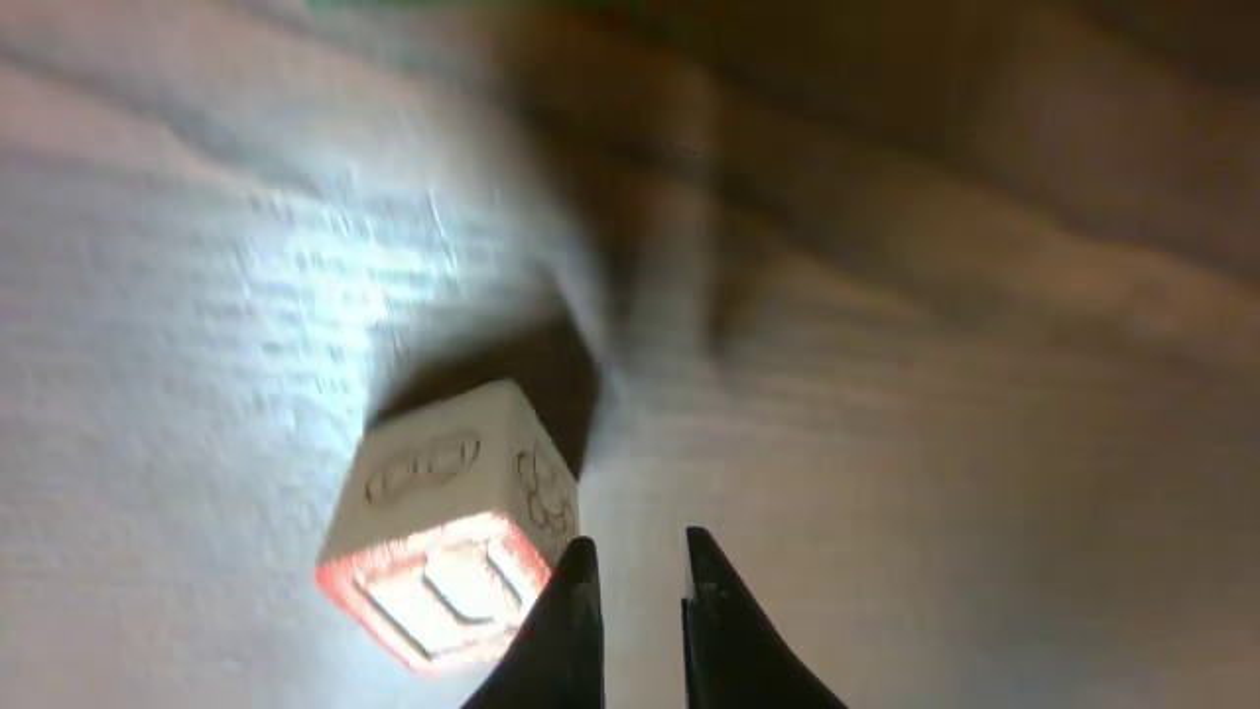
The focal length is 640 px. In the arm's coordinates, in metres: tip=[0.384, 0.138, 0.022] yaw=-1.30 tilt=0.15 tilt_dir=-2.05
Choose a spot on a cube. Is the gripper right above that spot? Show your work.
Cube: at (453, 530)
Where the gripper would land: (606, 454)
Error right in the picture ≈ -0.023 m
Error up in the picture ≈ 0.012 m, after correcting for the viewing angle (in raw pixels, the point is below the landing spot)
Picture right, in the arm's axes = (cos(yaw), sin(yaw)) = (cos(-1.30), sin(-1.30)) = (0.267, -0.964)
Picture up, in the arm's axes = (-sin(yaw), cos(yaw)) = (0.964, 0.267)
Move = error right * picture right + error up * picture up = -0.023 * (0.267, -0.964) + 0.012 * (0.964, 0.267) = (0.005, 0.025) m
New position = tip + move = (0.384, 0.138) + (0.005, 0.025) = (0.389, 0.163) m
Length of the move = sqrt(0.005^2 + 0.025^2) = 0.025 m
Lined up (within 0.02 m)? 0.025 >= 0.02, so no
